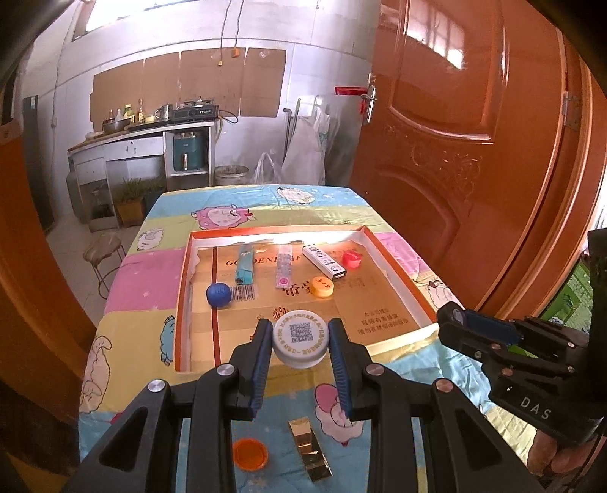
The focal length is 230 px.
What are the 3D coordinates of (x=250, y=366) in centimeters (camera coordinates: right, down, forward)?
(-1.8, 3.7, 7.8)

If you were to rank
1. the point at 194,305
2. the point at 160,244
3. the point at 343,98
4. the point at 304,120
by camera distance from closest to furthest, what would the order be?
1. the point at 194,305
2. the point at 160,244
3. the point at 304,120
4. the point at 343,98

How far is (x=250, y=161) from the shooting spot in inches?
73.84

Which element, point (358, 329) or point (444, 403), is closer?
point (444, 403)

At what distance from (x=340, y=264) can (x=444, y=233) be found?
46.0 centimetres

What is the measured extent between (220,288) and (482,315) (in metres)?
0.270

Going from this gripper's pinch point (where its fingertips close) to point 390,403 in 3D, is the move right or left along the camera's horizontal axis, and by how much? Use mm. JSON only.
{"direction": "right", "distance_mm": 27}

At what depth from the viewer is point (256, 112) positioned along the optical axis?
1649 millimetres

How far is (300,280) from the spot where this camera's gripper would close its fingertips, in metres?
0.184

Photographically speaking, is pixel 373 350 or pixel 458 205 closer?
pixel 373 350

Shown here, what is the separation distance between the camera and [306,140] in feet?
4.325

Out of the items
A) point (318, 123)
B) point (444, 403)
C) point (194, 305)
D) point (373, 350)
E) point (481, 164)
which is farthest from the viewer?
point (318, 123)

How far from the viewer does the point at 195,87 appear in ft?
4.434

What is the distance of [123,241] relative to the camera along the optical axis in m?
1.333

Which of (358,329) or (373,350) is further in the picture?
(358,329)

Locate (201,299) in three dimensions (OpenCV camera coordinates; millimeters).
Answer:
(-122, 42, 264)

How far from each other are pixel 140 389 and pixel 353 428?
20.9cm

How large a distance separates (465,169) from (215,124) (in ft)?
4.867

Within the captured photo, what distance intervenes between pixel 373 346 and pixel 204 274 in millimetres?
233

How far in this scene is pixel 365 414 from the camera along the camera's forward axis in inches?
2.45

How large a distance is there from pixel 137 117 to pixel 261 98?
1099 millimetres

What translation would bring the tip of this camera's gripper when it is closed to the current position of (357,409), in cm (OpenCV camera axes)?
(1.8, 1.0, -6.9)

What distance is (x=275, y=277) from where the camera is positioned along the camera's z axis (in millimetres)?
311

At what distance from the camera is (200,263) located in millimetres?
320

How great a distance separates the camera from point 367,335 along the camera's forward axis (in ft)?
0.855

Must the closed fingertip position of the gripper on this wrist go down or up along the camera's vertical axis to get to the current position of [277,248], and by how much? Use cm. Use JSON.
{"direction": "up", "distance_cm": 6.2}

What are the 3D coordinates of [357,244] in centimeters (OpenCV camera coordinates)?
(10.0, -3.7, 40.5)
